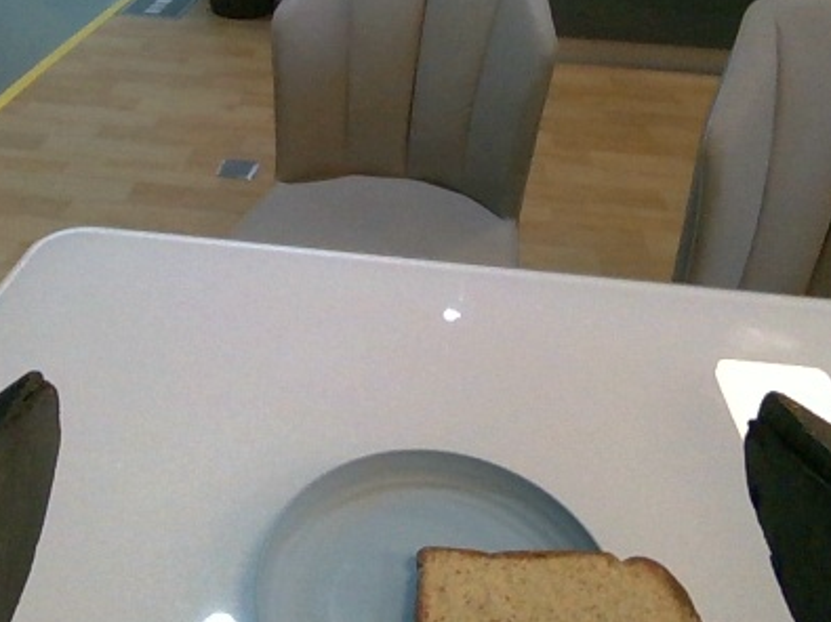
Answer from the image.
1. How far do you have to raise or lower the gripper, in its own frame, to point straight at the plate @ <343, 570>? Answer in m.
Offset is 0.336 m down.
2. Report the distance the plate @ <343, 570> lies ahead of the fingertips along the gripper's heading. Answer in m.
I'd say 0.240 m.
